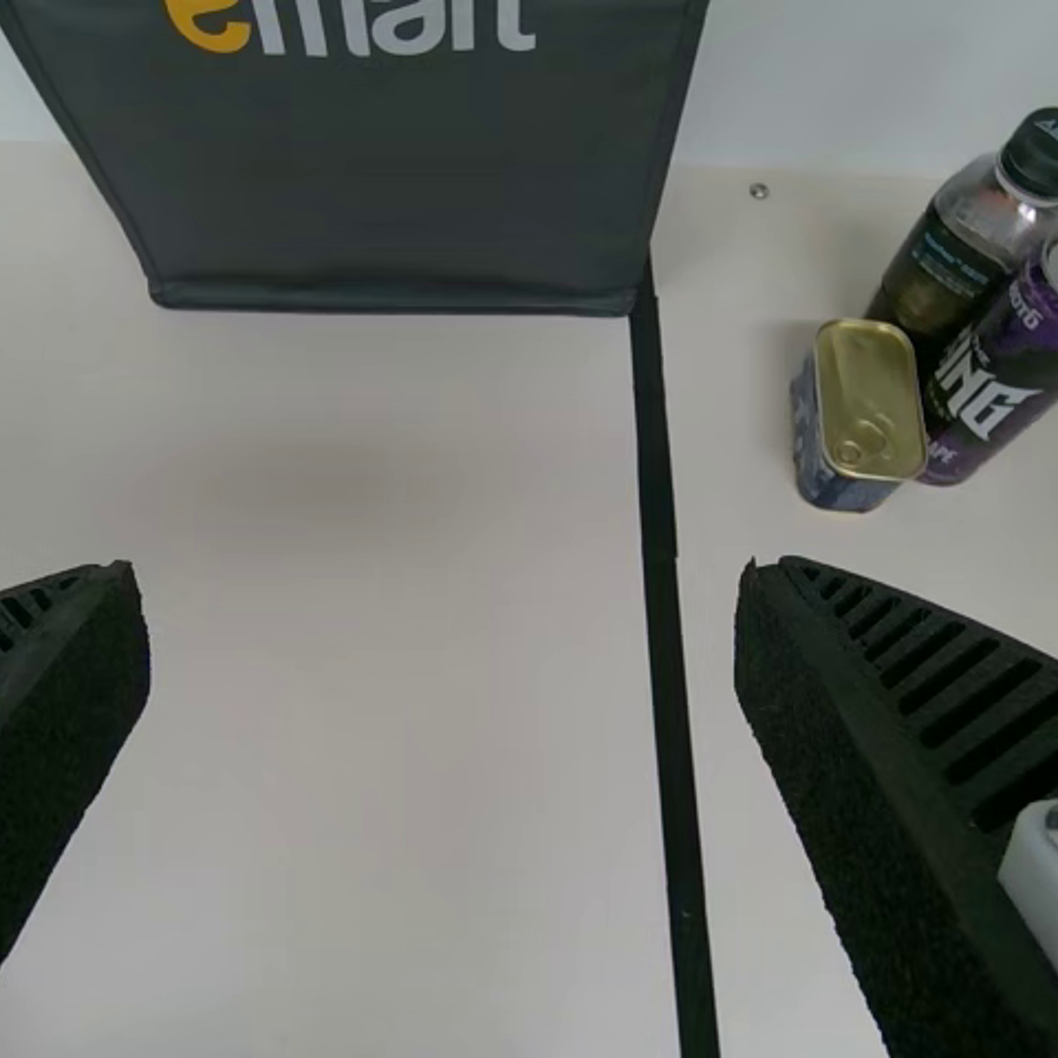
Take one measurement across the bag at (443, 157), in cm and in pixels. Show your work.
Actual span ≈ 29.0 cm
Opposite edges: (80, 157), (668, 157)
Span in pixels = 668 − 80 = 588 px
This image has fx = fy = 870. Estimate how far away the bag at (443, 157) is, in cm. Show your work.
Distance = focal length × actual span ÷ span in pixels = 870 × 29.0 ÷ 588 = 42.9 cm
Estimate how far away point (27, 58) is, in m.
0.368
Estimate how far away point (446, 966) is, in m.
0.381
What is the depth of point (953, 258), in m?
0.432
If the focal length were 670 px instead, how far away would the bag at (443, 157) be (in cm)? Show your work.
Distance = focal length × actual span ÷ span in pixels = 670 × 29.0 ÷ 588 = 33.0 cm
